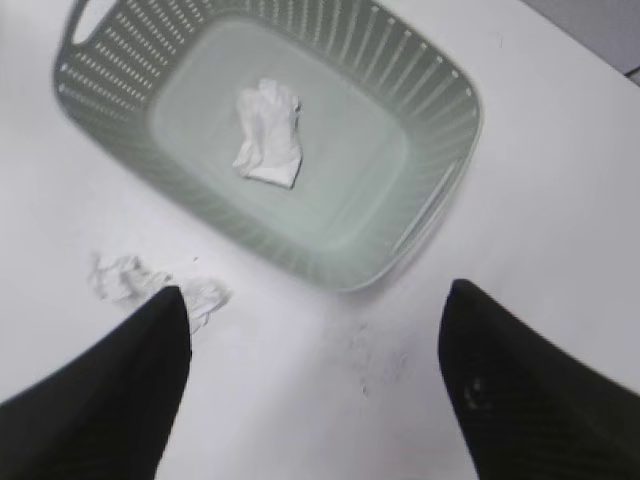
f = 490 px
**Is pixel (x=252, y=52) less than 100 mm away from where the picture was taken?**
No.

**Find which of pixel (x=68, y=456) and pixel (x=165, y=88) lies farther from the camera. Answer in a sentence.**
It's pixel (x=165, y=88).

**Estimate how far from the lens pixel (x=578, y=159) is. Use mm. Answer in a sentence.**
It's about 339 mm away.

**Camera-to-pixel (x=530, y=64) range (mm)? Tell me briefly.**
Close to 341 mm.

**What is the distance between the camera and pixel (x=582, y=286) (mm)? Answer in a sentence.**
It's 337 mm away.

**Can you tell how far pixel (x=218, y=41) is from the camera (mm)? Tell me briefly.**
Close to 335 mm.

